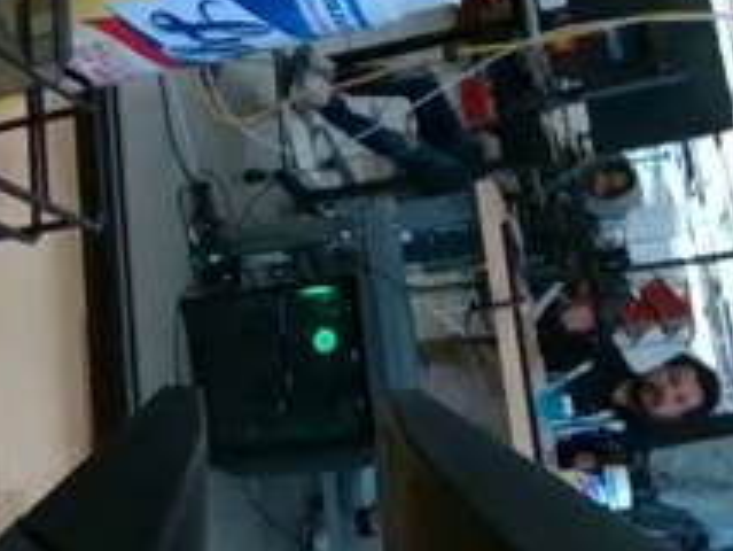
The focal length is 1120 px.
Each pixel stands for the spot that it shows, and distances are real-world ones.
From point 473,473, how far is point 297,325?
9.933ft

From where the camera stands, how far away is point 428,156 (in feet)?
12.09

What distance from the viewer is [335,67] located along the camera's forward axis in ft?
12.97

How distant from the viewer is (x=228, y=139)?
365.9 centimetres

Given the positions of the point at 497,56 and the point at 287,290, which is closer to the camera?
the point at 287,290

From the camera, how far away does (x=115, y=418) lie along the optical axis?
0.54 metres

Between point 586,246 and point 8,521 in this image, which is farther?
point 586,246

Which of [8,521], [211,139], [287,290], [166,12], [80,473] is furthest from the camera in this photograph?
[211,139]

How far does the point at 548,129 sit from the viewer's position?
3.64 meters

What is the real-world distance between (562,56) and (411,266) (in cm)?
84.6

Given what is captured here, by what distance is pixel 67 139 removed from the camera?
1.840ft

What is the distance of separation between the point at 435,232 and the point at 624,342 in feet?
2.27

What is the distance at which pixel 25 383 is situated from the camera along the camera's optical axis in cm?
48.0

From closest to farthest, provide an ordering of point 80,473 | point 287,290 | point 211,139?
point 80,473
point 287,290
point 211,139

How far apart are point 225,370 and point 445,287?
741mm

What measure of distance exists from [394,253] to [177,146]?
708mm

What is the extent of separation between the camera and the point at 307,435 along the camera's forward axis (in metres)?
3.05

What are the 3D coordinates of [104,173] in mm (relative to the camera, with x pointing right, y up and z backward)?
(-137, 53, -571)

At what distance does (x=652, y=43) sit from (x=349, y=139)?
999 mm

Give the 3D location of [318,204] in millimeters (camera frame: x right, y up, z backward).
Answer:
(-173, 237, -3764)

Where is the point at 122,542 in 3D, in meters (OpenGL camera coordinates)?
(-0.016, -0.017, -0.071)

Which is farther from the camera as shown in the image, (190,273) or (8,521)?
(190,273)

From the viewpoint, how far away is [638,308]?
3829 millimetres
